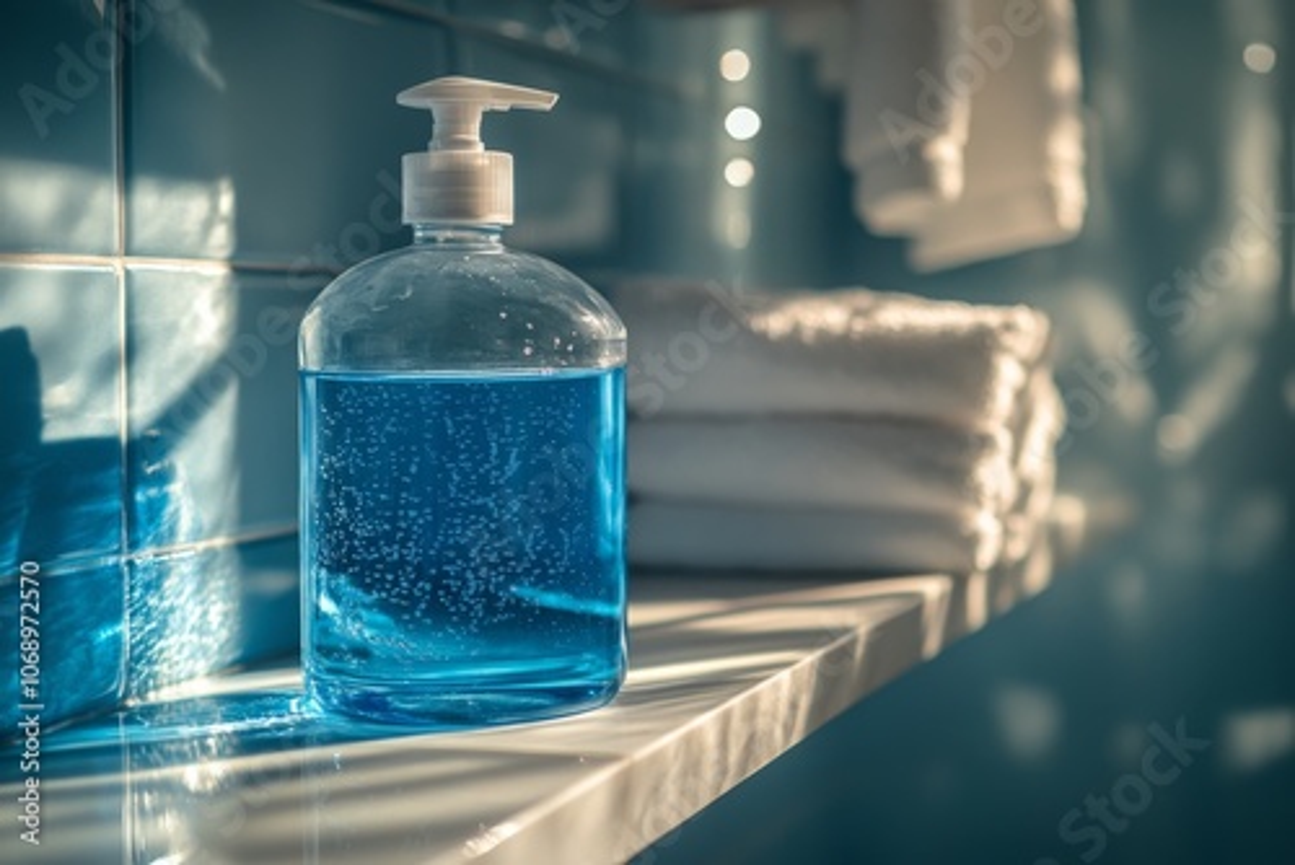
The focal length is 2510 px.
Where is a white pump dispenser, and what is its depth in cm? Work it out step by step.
Location: (462, 154)
Edge pixels: (444, 221), (483, 81)
Size in pixels = √((483 − 444)² + (221 − 81)²) = 145 px
Actual size ≈ 4.1 cm
Distance = focal length × actual size ÷ size in pixels = 2510 × 4.1 ÷ 145 = 71.0 cm
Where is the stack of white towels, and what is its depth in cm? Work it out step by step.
Location: (832, 428)
Edge pixels: (630, 418), (1055, 438)
Size in pixels = √((1055 − 630)² + (438 − 418)²) = 425 px
Actual size ≈ 16.5 cm
Distance = focal length × actual size ÷ size in pixels = 2510 × 16.5 ÷ 425 = 97.4 cm
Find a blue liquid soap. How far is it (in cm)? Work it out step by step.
Location: (459, 457)
Edge pixels: (459, 78), (459, 726)
Size in pixels = 726 − 78 = 648 px
Actual size ≈ 18.2 cm
Distance = focal length × actual size ÷ size in pixels = 2510 × 18.2 ÷ 648 = 70.5 cm
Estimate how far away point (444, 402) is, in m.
0.700
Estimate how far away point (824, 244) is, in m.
1.323
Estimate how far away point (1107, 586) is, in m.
1.276
